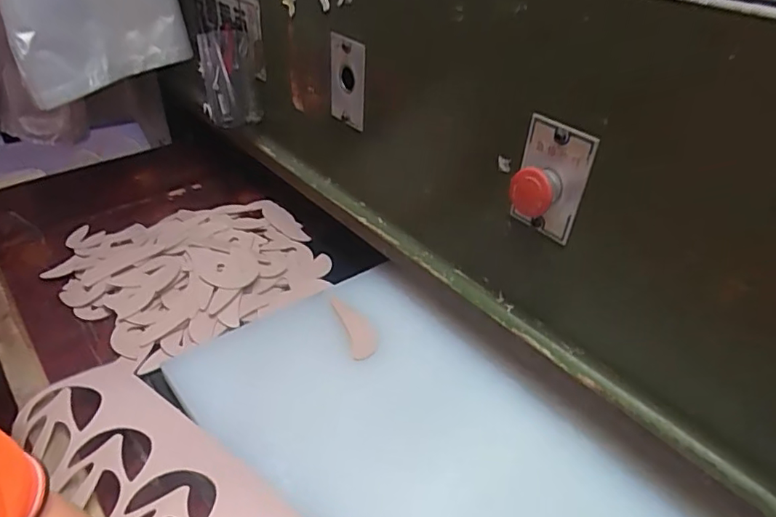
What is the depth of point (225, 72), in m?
0.74
